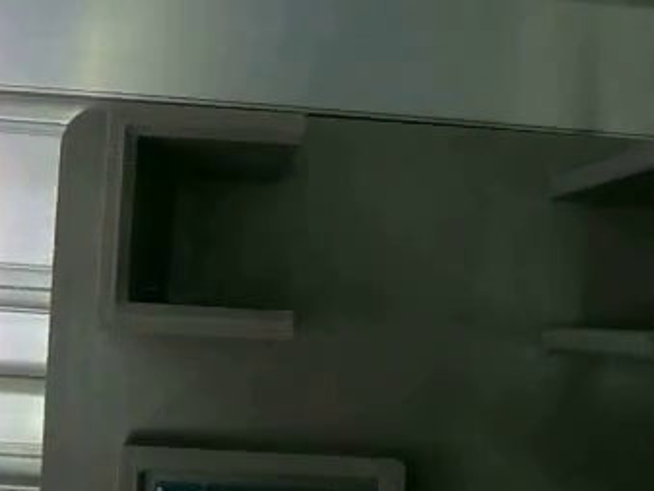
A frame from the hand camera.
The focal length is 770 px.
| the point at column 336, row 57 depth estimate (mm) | 175 |
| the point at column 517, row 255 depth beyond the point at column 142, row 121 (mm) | 46 |
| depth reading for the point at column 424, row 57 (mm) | 178 |
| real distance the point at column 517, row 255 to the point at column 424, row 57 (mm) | 48 |
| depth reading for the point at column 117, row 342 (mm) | 157 |
